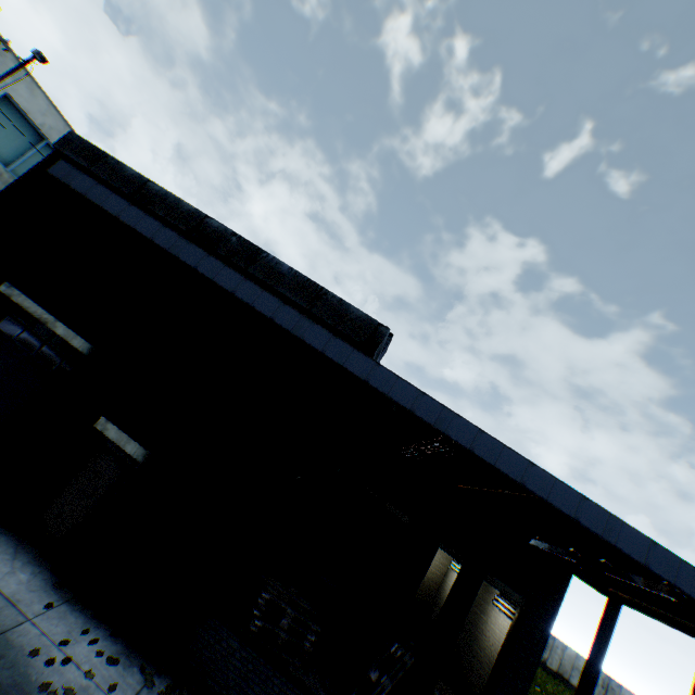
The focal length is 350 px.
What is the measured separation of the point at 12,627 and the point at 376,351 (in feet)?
22.9

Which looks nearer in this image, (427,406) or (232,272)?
(427,406)

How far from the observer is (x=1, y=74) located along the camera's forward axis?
46.8 feet

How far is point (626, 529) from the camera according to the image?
523 centimetres

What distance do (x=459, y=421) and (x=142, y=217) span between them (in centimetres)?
701

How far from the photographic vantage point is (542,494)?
5.36 m

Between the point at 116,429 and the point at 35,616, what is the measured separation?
2877 mm

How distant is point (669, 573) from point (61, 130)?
86.1 ft

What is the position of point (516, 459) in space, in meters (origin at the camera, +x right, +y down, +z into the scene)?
(2.68, 1.78, 5.51)

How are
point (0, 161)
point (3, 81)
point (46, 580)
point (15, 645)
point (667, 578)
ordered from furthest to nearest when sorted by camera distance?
1. point (0, 161)
2. point (3, 81)
3. point (46, 580)
4. point (667, 578)
5. point (15, 645)

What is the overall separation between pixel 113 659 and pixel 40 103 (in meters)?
21.7

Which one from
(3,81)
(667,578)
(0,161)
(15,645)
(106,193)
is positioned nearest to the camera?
(15,645)

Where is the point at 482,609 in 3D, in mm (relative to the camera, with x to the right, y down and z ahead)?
(4693, 9103, 12062)

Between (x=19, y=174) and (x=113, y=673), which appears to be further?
(x=19, y=174)

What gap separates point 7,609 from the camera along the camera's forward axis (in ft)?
16.0

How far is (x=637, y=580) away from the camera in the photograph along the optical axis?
5961 millimetres

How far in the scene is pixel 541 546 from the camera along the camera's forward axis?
8672 millimetres

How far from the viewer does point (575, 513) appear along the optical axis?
17.3ft

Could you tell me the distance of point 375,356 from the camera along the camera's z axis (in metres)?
8.10

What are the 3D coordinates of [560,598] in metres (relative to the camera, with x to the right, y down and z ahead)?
(5.85, 6.89, 9.52)

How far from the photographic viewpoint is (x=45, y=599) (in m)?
5.42

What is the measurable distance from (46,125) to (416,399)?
71.9 ft

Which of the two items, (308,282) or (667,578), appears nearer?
(667,578)
